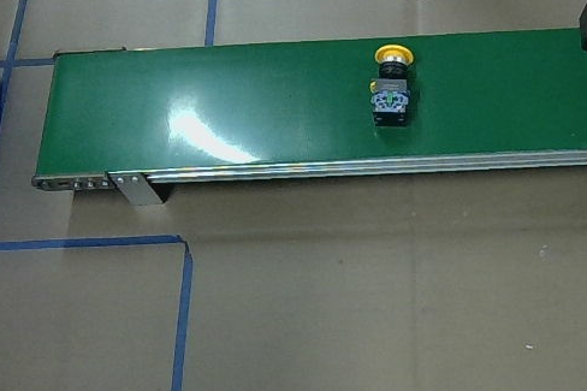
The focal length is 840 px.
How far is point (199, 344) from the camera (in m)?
0.843
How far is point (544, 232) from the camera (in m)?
0.876
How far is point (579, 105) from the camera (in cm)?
86.1
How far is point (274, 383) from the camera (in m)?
0.827
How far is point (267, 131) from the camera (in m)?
0.866
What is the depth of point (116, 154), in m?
0.863
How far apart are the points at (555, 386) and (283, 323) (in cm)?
27.6
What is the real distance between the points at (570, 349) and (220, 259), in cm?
37.2
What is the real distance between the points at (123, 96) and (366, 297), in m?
0.339
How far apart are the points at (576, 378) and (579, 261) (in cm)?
12.3
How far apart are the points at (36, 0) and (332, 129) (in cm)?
46.0
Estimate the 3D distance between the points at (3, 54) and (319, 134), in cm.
43.3
